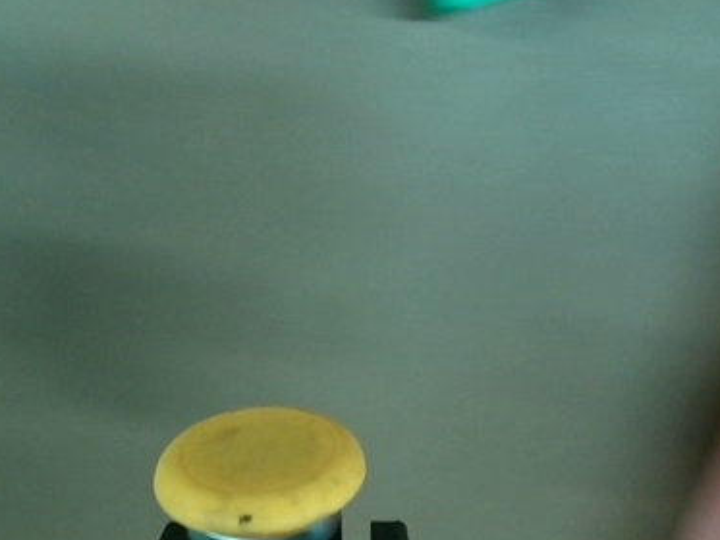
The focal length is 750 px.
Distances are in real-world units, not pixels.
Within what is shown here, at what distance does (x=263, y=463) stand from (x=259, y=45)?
0.22 metres

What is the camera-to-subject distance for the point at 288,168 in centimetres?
32.7

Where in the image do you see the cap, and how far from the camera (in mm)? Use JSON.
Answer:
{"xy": [261, 467], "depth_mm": 134}

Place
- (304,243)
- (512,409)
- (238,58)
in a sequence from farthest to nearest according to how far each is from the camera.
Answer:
1. (512,409)
2. (304,243)
3. (238,58)

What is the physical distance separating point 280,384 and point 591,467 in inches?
6.32

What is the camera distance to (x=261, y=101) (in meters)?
0.32

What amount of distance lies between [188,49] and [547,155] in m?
0.16

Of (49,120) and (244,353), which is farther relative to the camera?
(244,353)

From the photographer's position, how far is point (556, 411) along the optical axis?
0.36 metres

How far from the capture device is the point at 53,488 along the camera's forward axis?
363 mm

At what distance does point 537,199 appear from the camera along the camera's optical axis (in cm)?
33.6

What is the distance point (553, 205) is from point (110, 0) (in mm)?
208

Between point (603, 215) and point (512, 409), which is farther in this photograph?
point (512, 409)

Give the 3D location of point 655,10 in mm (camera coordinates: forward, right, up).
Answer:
(316, 123, 108)

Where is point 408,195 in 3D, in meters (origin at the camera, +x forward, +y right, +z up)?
(0.333, 0.021, 0.033)

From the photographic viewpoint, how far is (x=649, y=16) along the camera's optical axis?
0.32 metres

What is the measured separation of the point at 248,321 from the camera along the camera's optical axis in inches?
13.56

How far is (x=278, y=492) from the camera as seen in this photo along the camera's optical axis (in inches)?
4.98
